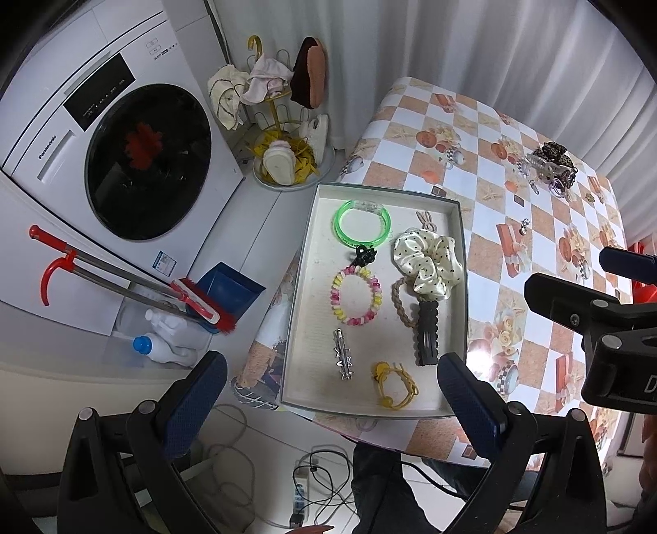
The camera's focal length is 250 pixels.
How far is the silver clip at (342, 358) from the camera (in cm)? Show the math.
Actual span ≈ 6.3 cm
Edges: (338, 328), (346, 379)
Span in pixels = √((346 - 338)² + (379 - 328)²) = 52 px
Depth = focal length · actual span / span in pixels = 250 · 6.3 / 52 = 30.3 cm
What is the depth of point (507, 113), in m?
0.569
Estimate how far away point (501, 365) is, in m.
0.284
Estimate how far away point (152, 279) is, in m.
0.747
